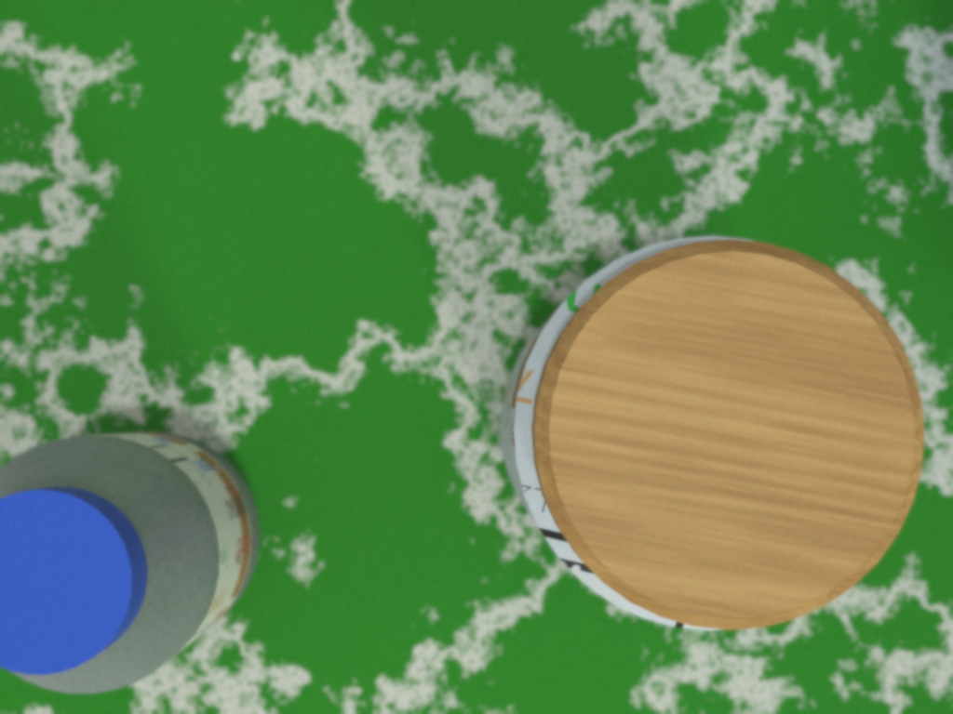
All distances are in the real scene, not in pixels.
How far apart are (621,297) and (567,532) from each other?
35mm

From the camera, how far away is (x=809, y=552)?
23.8 centimetres

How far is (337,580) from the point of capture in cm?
36.5

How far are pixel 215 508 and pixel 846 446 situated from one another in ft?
0.421

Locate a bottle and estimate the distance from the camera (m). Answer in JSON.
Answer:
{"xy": [117, 555], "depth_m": 0.265}

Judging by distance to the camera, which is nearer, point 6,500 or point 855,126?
point 6,500

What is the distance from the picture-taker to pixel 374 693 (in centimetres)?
36.4

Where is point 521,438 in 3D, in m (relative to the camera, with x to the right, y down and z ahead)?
(0.007, 0.013, 0.257)

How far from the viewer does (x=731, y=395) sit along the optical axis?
0.782ft

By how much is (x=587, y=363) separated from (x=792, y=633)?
0.151m

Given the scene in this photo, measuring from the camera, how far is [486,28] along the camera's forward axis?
1.212 feet

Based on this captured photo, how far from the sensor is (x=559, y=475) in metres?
0.238

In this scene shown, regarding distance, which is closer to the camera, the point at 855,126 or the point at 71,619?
the point at 71,619

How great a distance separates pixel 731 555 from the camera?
237 mm

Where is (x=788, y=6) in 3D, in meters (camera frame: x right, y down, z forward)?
(0.071, -0.079, 0.370)

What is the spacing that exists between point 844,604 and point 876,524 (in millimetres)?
134

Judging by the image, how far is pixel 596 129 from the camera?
0.369 m
